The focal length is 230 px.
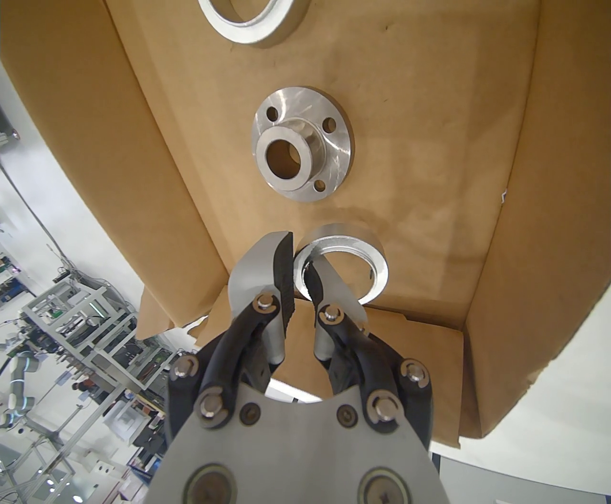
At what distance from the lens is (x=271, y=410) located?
0.197ft

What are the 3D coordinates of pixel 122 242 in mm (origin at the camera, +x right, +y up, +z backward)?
(-129, 9, -163)

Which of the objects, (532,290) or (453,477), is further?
(453,477)

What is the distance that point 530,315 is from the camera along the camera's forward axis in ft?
0.254

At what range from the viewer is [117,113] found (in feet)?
0.458

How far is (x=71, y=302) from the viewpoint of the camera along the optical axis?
9.439ft

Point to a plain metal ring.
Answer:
[355, 257]

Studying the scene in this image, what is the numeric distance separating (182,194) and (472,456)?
16.72 inches

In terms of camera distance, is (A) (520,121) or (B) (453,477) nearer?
(A) (520,121)

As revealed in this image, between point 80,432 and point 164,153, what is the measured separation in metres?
4.675

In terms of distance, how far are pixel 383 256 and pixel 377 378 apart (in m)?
0.057

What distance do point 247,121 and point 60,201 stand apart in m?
2.989

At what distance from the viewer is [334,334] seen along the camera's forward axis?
8.3 centimetres

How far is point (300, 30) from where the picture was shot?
90 mm

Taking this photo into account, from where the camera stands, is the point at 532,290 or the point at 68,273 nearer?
the point at 532,290

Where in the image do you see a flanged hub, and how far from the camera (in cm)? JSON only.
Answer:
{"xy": [301, 149], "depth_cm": 9.9}

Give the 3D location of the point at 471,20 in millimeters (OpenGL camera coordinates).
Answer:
(59, 79, -67)

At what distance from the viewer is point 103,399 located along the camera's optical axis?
10.759ft

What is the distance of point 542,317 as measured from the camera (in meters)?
0.070
